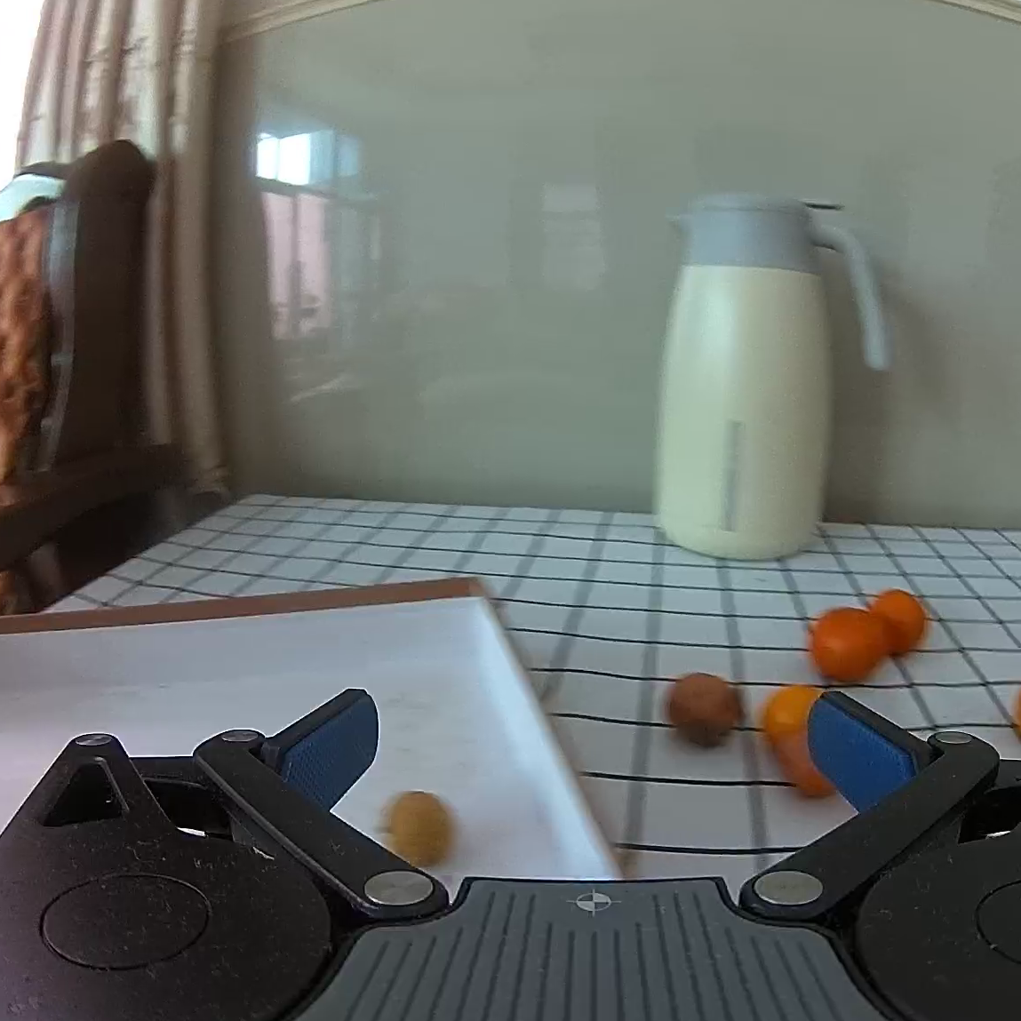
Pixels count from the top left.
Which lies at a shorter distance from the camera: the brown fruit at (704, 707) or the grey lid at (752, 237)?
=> the brown fruit
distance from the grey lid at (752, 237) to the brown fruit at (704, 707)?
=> 327 millimetres
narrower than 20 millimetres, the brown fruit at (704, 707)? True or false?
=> false
